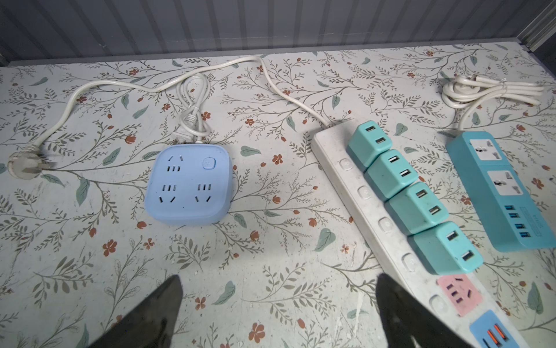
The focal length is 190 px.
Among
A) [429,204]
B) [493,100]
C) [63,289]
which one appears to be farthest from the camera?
[493,100]

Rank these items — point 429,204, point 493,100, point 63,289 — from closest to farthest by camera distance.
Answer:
point 429,204 → point 63,289 → point 493,100

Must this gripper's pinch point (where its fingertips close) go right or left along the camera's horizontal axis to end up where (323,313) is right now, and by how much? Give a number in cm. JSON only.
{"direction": "right", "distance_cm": 5.1}

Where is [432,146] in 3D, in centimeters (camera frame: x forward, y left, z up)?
(32.1, -25.3, 4.2)

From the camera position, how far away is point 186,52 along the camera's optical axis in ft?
1.403

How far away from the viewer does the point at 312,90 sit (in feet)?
1.198

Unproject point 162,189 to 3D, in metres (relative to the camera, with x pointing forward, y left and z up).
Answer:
(0.238, 0.142, -0.017)

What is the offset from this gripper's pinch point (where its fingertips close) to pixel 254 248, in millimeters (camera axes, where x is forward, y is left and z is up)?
(148, 29, -36)

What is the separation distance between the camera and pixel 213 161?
25.6 cm

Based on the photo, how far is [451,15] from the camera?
43.6 centimetres

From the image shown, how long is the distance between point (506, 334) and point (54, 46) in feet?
2.606

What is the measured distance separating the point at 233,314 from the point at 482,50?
69.0 centimetres

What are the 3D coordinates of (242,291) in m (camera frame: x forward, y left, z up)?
(0.223, 0.041, -0.125)

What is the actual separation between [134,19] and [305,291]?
1.703ft

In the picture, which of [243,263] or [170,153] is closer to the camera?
[243,263]

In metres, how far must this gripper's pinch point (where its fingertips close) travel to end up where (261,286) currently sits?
0.150

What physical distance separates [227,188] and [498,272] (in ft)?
1.156

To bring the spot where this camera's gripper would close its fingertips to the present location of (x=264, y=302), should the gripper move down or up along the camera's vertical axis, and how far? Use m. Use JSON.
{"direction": "down", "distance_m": 0.084}

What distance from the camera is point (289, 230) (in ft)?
0.831

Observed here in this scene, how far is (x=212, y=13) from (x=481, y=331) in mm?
572

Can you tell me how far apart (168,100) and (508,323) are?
0.515m

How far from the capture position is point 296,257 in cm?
24.0

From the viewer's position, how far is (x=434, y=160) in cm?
30.9

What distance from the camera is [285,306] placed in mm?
218

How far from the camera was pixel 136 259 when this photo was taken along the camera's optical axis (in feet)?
0.761

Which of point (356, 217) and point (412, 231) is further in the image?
point (356, 217)

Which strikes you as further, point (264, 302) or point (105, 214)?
point (105, 214)
